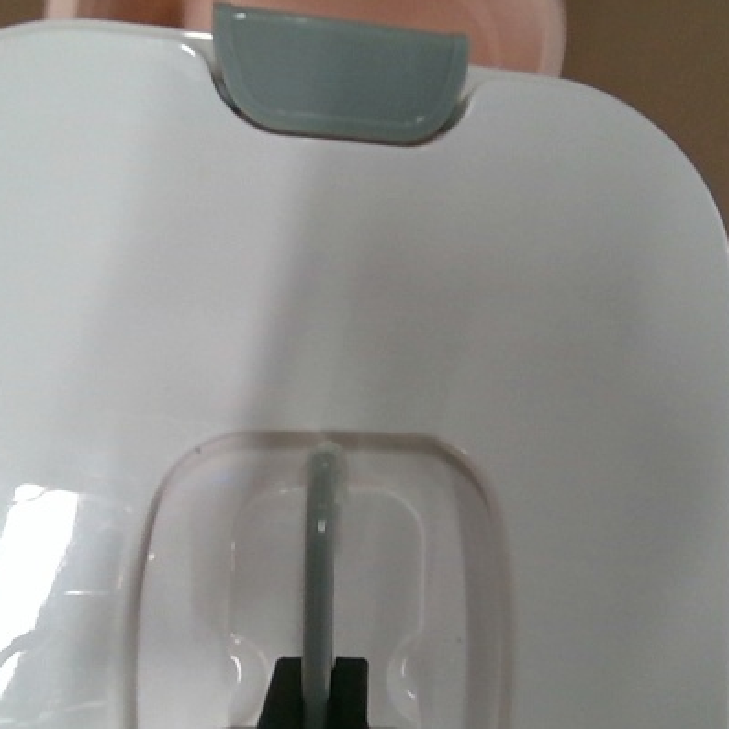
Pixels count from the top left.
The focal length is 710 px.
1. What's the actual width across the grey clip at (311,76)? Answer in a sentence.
The breadth of the grey clip at (311,76) is about 0.026m.
